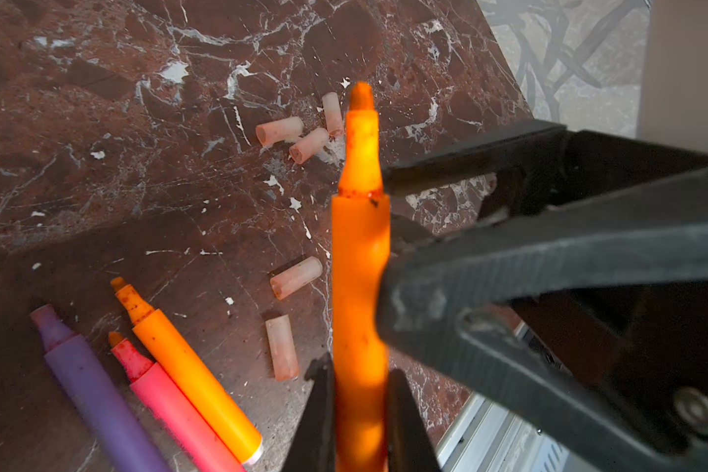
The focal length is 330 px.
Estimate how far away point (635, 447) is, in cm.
6.5
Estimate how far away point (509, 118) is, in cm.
54.3
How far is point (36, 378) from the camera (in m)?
0.157
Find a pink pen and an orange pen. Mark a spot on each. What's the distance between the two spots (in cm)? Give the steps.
Pink pen: at (156, 390), depth ≈ 17.1 cm
Orange pen: at (156, 331), depth ≈ 17.9 cm
Gap across the image ≈ 2.6 cm
Depth gap = 17.9 − 17.1 = 0.8 cm
Distance = √(gap across the image² + depth gap²) = √(2.6² + 0.8²) = 2.7 cm
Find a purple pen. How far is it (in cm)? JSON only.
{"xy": [74, 364], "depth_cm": 15.6}
